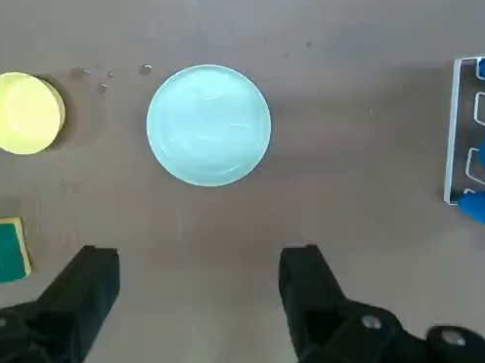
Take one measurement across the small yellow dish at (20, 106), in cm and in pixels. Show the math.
True size ≈ 11.4 cm
Edges: (2, 148), (37, 78)
Size in the image = √((37 − 2)² + (148 − 78)²) = 78 px
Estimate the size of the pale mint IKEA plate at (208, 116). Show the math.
True size ≈ 18.3 cm
Edges: (147, 125), (270, 125)
Size in the image = 270 − 147 = 123 px
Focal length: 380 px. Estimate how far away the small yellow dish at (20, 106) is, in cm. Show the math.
Depth = focal length × true size / size in the image = 380 × 11.4 / 78 = 55.5 cm
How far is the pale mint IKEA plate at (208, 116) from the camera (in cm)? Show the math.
Depth = focal length × true size / size in the image = 380 × 18.3 / 123 = 56.5 cm
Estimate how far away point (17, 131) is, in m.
0.578
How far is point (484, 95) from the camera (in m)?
0.549
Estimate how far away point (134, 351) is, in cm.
67.4
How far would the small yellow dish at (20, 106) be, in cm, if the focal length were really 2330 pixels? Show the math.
Depth = focal length × true size / size in the image = 2330 × 11.4 / 78 = 340.5 cm
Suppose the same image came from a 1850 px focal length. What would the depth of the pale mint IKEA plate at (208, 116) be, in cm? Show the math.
Depth = focal length × true size / size in the image = 1850 × 18.3 / 123 = 275.2 cm
